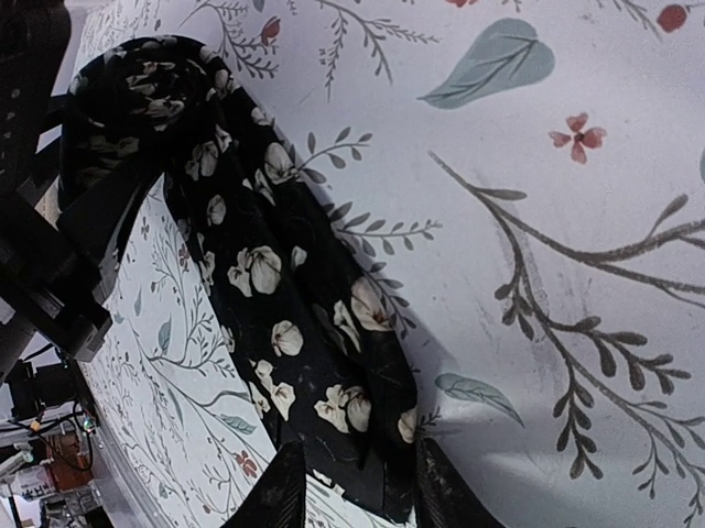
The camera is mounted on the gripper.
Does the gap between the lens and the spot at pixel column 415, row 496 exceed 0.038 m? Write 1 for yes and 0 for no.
1
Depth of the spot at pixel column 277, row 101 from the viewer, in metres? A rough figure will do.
About 0.12 m
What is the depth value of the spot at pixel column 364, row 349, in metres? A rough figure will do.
About 0.10 m
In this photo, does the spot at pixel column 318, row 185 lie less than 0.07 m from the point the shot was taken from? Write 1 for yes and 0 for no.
0
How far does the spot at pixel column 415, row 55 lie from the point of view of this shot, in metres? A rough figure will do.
About 0.09 m
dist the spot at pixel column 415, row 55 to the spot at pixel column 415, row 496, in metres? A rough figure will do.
About 0.12 m
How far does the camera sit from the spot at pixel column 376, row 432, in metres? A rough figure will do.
About 0.10 m
